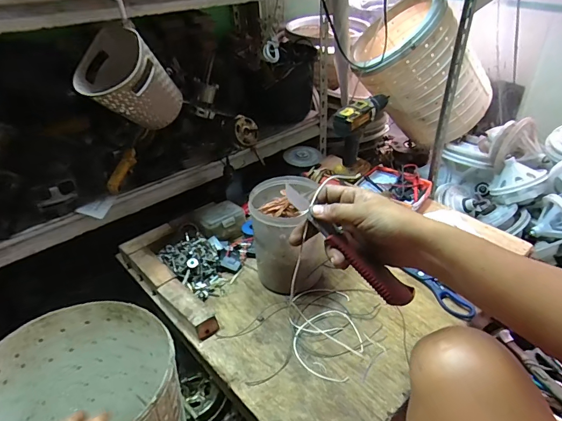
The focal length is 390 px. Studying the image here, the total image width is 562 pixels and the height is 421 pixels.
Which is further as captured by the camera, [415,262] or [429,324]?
[429,324]

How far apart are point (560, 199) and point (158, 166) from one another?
99.0cm

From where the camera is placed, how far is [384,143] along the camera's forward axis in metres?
1.288

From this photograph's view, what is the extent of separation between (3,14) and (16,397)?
0.586 meters

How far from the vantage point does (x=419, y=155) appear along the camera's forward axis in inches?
49.71

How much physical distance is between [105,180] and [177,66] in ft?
1.135

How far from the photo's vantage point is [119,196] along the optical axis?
85.0cm

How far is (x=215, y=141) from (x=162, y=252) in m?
0.348

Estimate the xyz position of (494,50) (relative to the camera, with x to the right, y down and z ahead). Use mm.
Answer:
(621, -466, 1080)

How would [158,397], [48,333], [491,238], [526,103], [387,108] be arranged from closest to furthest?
[158,397]
[48,333]
[491,238]
[387,108]
[526,103]

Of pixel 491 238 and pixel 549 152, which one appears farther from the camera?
pixel 549 152

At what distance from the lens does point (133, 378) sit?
0.762m

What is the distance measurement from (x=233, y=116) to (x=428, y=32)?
20.32 inches

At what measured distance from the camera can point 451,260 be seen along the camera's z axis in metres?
0.338

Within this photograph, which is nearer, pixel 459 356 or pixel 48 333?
pixel 459 356

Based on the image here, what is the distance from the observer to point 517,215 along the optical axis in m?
0.966

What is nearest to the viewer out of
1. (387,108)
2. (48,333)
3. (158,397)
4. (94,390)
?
(158,397)

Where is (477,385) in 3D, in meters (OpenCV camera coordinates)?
(0.169, 0.151, 0.321)

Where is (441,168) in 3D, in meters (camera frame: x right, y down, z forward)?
(0.480, -0.126, 1.121)

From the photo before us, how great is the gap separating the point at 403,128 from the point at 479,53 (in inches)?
12.57

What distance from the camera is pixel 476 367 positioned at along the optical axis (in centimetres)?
32.7

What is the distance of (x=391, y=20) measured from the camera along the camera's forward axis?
112.3 cm

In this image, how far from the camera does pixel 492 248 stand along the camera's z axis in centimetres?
33.3
